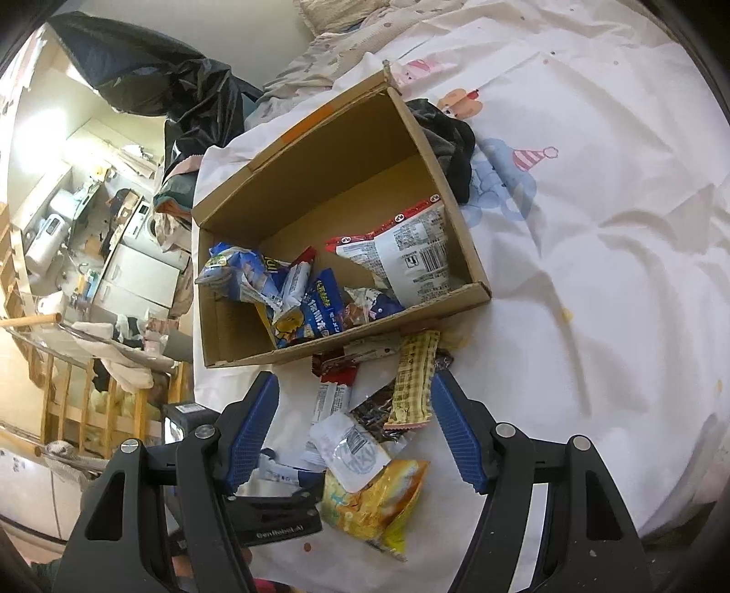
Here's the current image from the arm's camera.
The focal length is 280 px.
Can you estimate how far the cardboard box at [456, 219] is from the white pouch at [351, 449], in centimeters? About 17.7 cm
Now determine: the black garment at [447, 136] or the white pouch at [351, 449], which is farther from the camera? The black garment
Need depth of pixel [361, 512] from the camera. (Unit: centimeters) About 15.4 cm
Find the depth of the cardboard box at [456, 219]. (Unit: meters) About 0.157 m
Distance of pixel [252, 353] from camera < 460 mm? Yes
